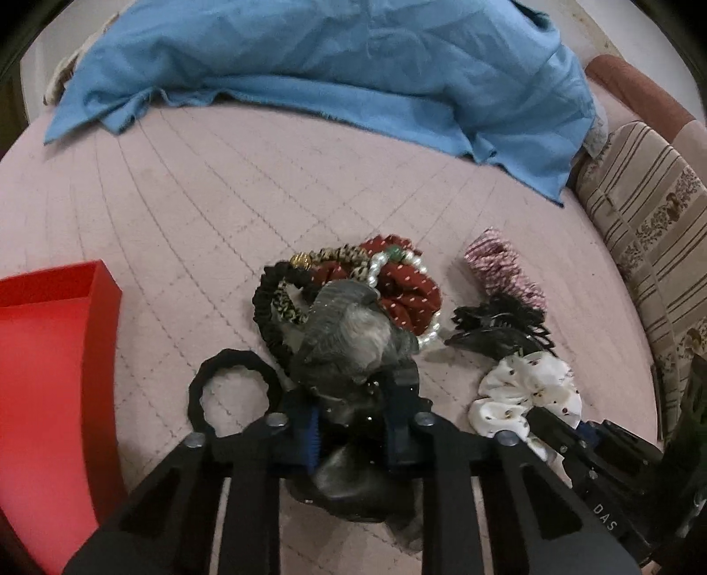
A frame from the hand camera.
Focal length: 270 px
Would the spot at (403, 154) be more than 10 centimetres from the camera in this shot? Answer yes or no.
Yes.

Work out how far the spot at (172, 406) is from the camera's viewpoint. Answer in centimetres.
About 11.2 centimetres.

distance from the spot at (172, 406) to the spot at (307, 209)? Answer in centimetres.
About 16.7 centimetres.

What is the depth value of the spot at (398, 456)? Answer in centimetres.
About 6.6 centimetres.

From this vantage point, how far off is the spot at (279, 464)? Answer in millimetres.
About 63 millimetres.

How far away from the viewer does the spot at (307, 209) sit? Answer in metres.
About 0.203 metres.

